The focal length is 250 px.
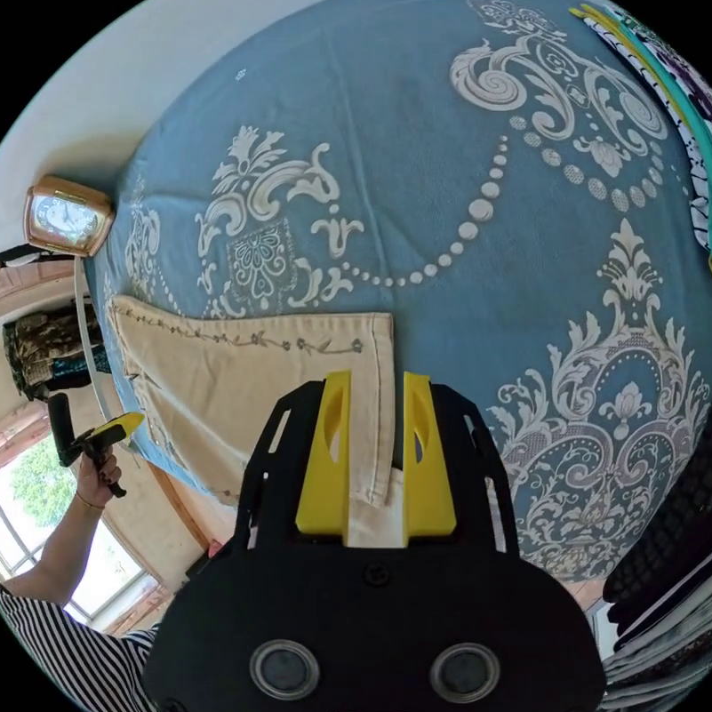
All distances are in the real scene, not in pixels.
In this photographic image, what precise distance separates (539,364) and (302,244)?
25.1 centimetres

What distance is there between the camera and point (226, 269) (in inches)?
11.92

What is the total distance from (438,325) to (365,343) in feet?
0.23

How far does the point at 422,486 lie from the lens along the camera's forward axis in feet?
0.21

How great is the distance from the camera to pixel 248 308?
301 millimetres

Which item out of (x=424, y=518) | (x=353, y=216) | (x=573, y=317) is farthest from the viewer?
(x=353, y=216)

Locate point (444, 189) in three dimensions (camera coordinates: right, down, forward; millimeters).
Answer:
(70, -141, 176)

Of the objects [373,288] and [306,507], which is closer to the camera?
[306,507]

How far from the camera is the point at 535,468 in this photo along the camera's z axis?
190mm

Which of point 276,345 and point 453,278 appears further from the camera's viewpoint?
point 276,345

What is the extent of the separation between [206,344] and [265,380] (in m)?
0.14

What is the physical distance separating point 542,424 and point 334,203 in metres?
0.28

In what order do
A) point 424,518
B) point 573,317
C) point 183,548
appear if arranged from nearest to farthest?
1. point 424,518
2. point 573,317
3. point 183,548

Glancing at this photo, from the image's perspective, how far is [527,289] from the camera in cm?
16.6

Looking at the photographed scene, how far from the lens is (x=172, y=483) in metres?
2.43

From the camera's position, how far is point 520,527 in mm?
206

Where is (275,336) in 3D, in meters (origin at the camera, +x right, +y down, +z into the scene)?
(-0.097, -0.024, 0.291)

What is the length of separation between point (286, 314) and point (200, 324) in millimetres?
187

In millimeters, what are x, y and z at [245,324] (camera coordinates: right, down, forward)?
(-144, -42, 310)

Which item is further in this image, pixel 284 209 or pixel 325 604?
pixel 284 209

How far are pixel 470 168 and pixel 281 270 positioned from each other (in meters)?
0.21

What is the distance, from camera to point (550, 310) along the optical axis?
161mm

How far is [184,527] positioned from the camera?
2427 mm
